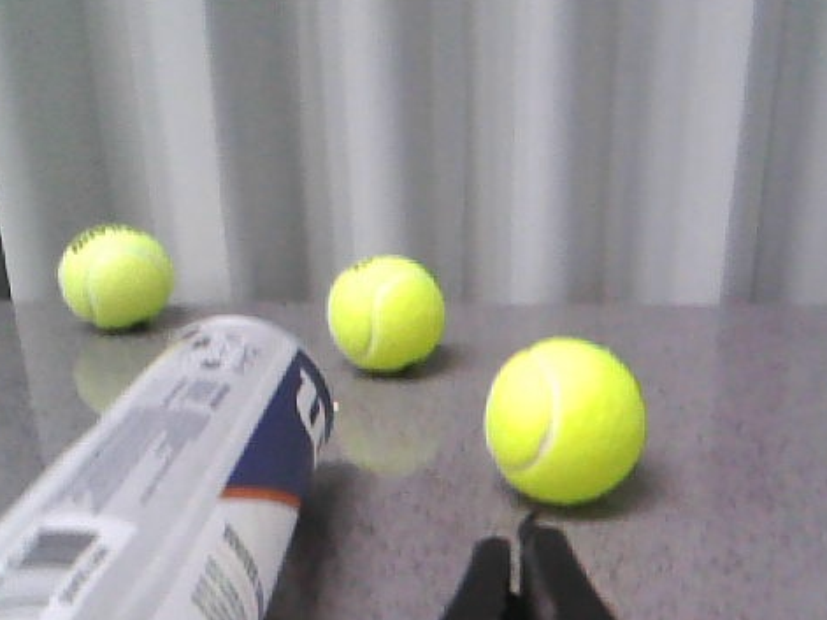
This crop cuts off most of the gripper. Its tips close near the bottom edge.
[request] Distance of the tennis ball at <564, 415> from the gripper fingertips? A rough figure will do.
[reply] 21 centimeters.
